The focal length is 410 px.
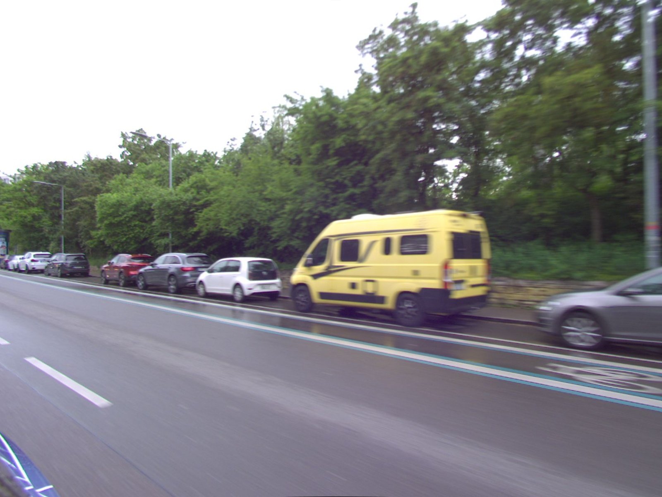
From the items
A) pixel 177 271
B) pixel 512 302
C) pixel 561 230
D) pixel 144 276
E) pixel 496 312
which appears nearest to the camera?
pixel 496 312

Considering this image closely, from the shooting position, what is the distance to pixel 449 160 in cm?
1198

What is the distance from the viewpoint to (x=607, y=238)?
1195cm

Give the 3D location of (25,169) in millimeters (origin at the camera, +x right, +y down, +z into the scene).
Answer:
(-35973, -9098, 49368)

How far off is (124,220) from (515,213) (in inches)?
905

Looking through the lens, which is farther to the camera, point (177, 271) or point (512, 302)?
point (177, 271)

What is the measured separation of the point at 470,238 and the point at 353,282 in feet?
9.43

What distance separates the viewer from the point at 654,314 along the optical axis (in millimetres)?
6086

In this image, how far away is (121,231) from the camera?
1041 inches

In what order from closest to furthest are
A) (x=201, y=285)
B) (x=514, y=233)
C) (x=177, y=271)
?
(x=514, y=233), (x=201, y=285), (x=177, y=271)

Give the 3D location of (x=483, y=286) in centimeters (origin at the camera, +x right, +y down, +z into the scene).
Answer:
(352, 86, 947)

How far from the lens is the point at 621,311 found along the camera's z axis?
6.34 m

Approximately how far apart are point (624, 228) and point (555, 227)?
6.00 feet

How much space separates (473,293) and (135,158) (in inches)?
1456

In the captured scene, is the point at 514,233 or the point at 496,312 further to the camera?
the point at 514,233

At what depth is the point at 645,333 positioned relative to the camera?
6.14m

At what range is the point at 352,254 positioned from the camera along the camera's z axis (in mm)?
10658

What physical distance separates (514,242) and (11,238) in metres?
63.7

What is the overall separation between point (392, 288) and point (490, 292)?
2.40 meters

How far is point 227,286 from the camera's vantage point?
14176 millimetres

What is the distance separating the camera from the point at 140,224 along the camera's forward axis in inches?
1086

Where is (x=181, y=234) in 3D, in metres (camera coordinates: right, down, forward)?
(-8.20, -0.75, 22.86)

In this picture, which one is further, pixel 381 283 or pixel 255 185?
pixel 255 185
